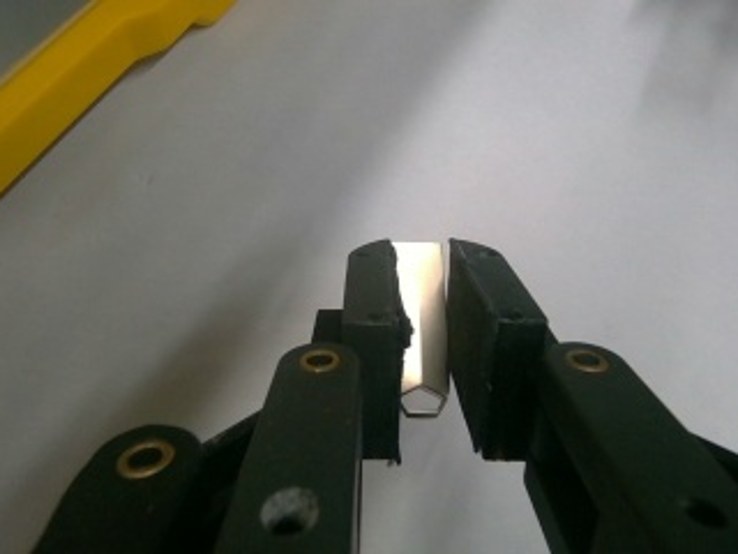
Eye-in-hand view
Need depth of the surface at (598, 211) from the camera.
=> Somewhere near 166 mm.
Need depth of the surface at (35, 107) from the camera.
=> Somewhere near 125 mm.
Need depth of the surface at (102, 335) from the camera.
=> Somewhere near 128 mm.
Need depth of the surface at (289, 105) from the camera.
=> Somewhere near 164 mm.
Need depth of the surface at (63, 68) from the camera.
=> Somewhere near 128 mm.
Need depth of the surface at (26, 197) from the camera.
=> Somewhere near 139 mm.
